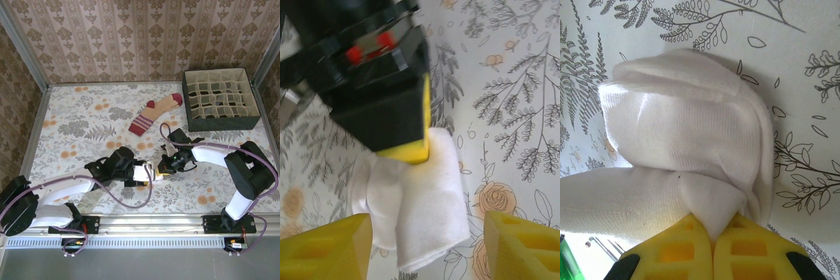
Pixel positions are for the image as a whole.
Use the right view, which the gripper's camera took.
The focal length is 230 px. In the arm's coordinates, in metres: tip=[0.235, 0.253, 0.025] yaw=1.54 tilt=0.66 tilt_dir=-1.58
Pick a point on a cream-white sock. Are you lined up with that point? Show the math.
Cream-white sock: pixel (685, 146)
Where the gripper would land, going straight down: (736, 202)
Offset right in the image ~ -0.015 m
Offset up in the image ~ 0.032 m
Image right, in the arm's axes = (cos(yaw), sin(yaw)) = (cos(1.54), sin(1.54)) = (0.031, 1.000)
Image up, in the arm's axes = (-sin(yaw), cos(yaw)) = (-1.000, 0.031)
Move = offset right * image right + offset up * image up = -0.015 * (0.031, 1.000) + 0.032 * (-1.000, 0.031) = (-0.032, -0.014) m
Target = tip + move = (0.235, 0.253) + (-0.032, -0.014) = (0.203, 0.239) m
Length of the move = sqrt((-0.032)**2 + (-0.014)**2) = 0.035 m
Lined up (within 0.02 m)? 0.035 >= 0.02, so no
